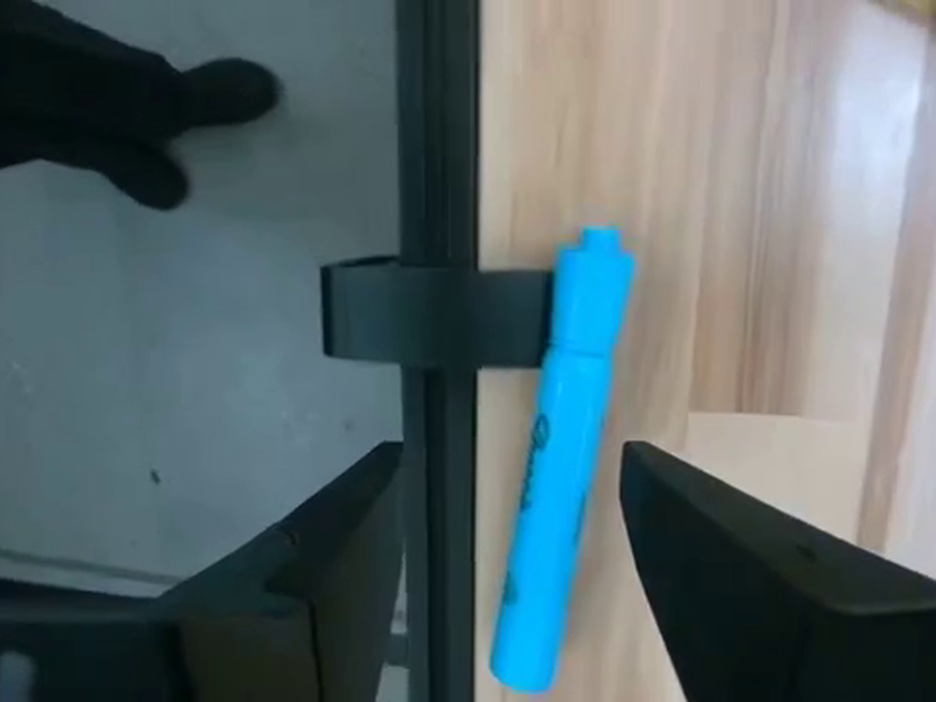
What lateral offset separates the black frame rail at (435, 195) from the gripper's fingertips? Answer: left: 1.4 cm
Side offset from my fingertips to the light blue highlighter at (560, 461)? Answer: right: 1.6 cm
Which vertical adjustment, up or down in the camera picture, aims the jaws straight at the black frame rail at (435, 195)? Answer: up
After going 5 cm forward, am I still short of the black frame rail at (435, 195)? True or false? Answer: true
Compute the distance along the gripper's forward axis from the finger tips to the light blue highlighter at (560, 461). Answer: ~3.7 cm
